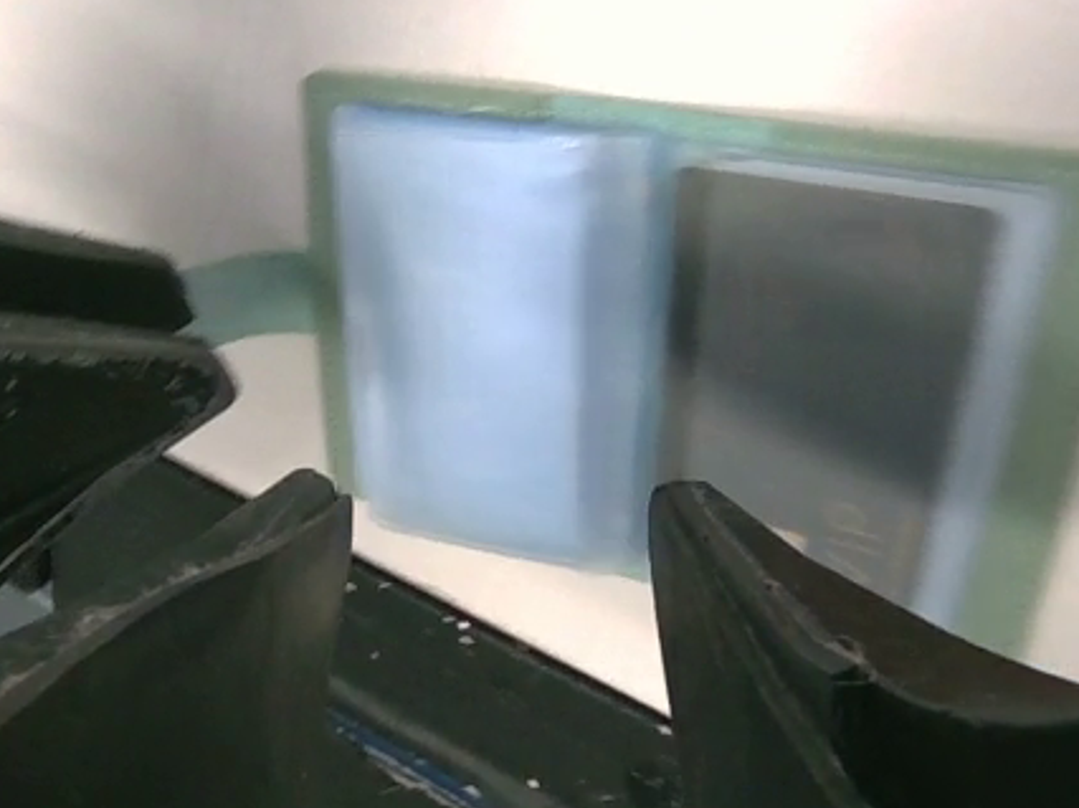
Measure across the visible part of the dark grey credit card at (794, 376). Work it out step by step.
Actual size ~ 5.3 cm
Edges: (667, 354), (961, 406)
Size in the image = sqrt((961 - 667)**2 + (406 - 354)**2) = 299 px
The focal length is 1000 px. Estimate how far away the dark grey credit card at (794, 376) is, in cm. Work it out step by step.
Depth = focal length * actual size / size in the image = 1000 * 5.3 / 299 = 17.7 cm
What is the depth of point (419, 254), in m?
0.211
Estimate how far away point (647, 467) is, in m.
0.207
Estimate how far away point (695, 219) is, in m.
0.182
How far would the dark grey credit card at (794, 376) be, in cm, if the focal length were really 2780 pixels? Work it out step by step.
Depth = focal length * actual size / size in the image = 2780 * 5.3 / 299 = 49.3 cm
